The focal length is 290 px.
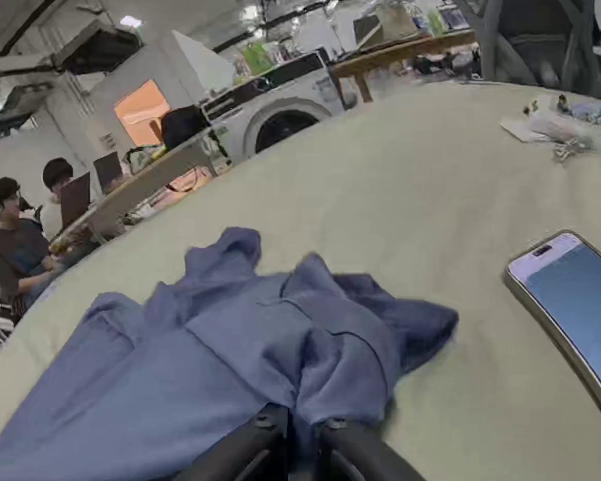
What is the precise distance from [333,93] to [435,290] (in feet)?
4.224

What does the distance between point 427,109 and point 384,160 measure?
310 millimetres

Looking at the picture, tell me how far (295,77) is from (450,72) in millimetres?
4396

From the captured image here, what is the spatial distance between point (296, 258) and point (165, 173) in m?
1.171

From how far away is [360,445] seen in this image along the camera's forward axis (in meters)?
0.068

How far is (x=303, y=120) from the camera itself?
1326 millimetres

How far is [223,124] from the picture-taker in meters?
1.272

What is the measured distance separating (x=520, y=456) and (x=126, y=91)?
7.042 m

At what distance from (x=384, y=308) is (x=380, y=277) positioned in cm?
7.4

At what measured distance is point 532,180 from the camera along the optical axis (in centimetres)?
23.7

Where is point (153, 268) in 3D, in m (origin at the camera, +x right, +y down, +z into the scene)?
(-0.263, 0.044, 0.484)

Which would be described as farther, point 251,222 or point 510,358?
point 251,222

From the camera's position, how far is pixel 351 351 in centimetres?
11.6

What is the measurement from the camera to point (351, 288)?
17.9 cm

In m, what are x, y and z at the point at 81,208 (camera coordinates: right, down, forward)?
(-1.138, -0.200, 1.260)

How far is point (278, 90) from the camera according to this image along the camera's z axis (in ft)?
4.018

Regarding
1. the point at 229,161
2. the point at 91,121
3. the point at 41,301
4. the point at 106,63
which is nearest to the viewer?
the point at 41,301

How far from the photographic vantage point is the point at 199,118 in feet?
4.101

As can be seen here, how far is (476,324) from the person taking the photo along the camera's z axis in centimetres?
15.2

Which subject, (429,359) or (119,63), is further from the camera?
(119,63)

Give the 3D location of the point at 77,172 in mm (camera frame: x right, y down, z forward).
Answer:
(-4644, -1573, 4928)

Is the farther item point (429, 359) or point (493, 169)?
point (493, 169)

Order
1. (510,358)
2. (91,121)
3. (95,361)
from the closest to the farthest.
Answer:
(510,358)
(95,361)
(91,121)
